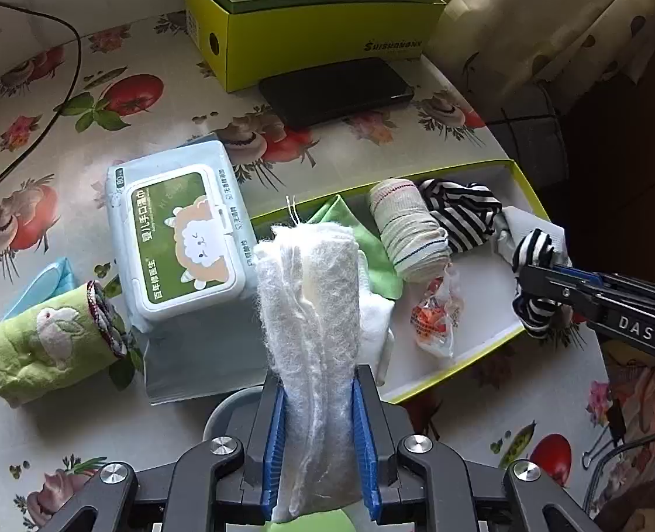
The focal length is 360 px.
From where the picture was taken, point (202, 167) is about 8.7 in away.
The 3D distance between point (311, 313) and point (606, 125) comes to 37.7 in.
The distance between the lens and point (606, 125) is 25.4 in.
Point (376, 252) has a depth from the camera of 10.9 in.
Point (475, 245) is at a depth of 12.1 in.
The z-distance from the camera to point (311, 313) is 4.2 in.
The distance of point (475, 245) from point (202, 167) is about 9.3 in.
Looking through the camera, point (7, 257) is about 8.8 in away.
